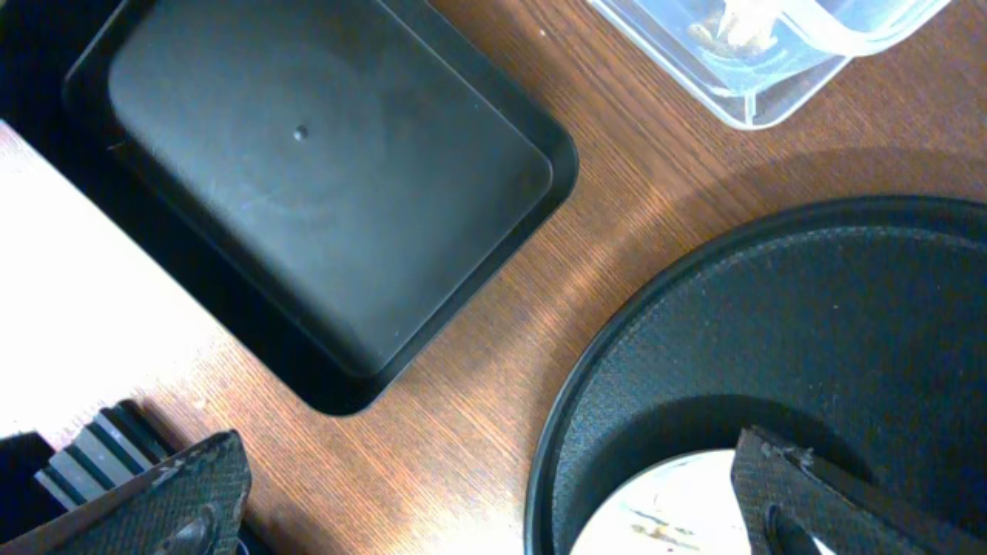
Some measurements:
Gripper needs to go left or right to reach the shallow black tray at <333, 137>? Left, judging by the image.
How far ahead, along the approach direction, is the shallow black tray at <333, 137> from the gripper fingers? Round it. About 21 centimeters.
